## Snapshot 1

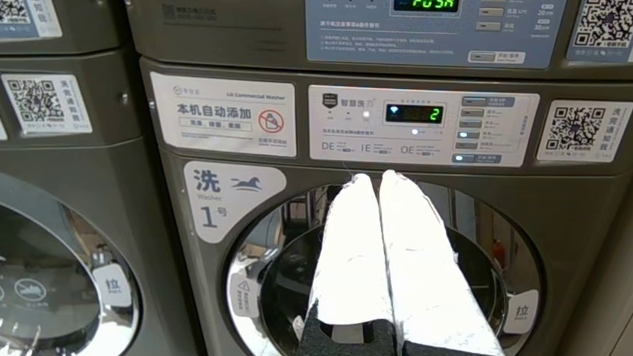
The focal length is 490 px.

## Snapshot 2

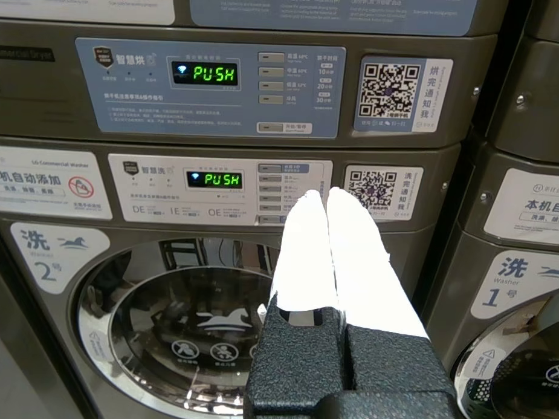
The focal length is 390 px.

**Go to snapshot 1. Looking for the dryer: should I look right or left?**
left

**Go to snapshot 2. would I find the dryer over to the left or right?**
right

